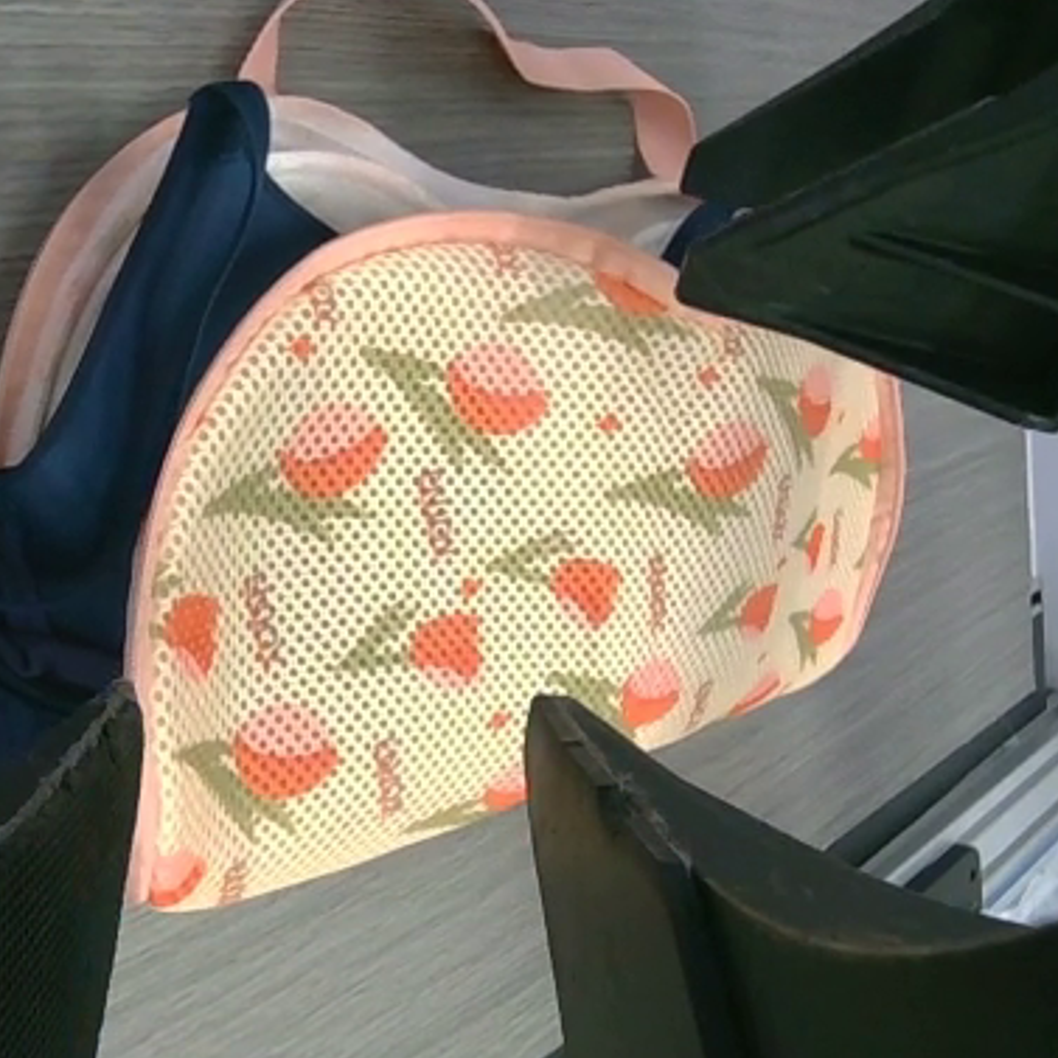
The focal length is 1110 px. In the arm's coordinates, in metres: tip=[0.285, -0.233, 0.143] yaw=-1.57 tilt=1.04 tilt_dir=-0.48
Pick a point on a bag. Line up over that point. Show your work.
Bag: at (467, 478)
Going straight down, the gripper lands at: (45, 654)
Error right in the picture ≈ 0.095 m
Error up in the picture ≈ 0.039 m
Picture right, in the arm's axes = (cos(yaw), sin(yaw)) = (cos(-1.57), sin(-1.57)) = (0.001, -1.000)
Picture up, in the arm's axes = (-sin(yaw), cos(yaw)) = (1.000, 0.001)
Move = error right × picture right + error up × picture up = 0.095 × (0.001, -1.000) + 0.039 × (1.000, 0.001) = (0.039, -0.095) m
Target = tip + move = (0.285, -0.233) + (0.039, -0.095) = (0.324, -0.328) m
Distance to move = √(0.039² + (-0.095)²) = 0.103 m
Lined up to begin with (within 0.02 m)? 0.103 ≥ 0.02, so no
